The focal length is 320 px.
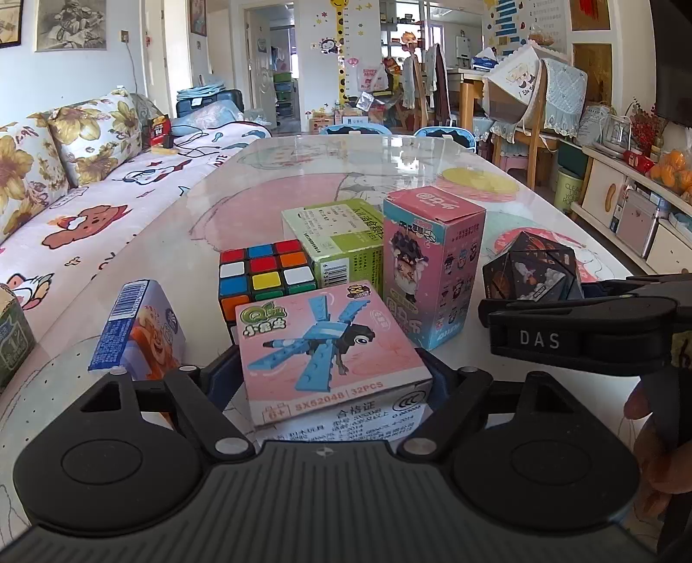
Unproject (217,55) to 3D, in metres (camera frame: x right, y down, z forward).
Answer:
(-1.272, -2.535, 2.924)

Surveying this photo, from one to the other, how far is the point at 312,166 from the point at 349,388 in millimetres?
545

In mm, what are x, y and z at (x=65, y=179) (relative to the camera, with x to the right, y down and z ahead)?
(-845, -308, 746)

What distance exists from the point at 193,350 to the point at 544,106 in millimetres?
1995

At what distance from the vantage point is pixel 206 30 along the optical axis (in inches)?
94.70

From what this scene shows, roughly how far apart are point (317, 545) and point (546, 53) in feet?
7.148

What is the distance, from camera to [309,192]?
464 millimetres

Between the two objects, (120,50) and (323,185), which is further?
(120,50)

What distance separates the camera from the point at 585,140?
1272 millimetres

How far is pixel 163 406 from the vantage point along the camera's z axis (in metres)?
0.083

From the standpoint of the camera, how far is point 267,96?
13.876ft

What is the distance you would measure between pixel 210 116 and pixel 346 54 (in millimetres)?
2851

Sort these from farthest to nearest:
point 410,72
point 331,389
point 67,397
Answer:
1. point 410,72
2. point 67,397
3. point 331,389

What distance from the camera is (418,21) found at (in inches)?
142.22

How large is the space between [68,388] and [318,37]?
4407mm

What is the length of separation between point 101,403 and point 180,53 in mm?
3149

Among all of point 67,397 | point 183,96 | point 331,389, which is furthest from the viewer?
point 183,96

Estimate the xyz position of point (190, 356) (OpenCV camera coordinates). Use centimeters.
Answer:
(-9.5, 5.6, 20.3)

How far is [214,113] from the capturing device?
59.98 inches

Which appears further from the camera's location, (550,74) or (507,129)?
(507,129)

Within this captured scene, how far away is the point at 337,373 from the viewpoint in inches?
4.47

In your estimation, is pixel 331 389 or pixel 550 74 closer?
pixel 331 389

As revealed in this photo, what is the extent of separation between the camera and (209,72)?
103.62 inches
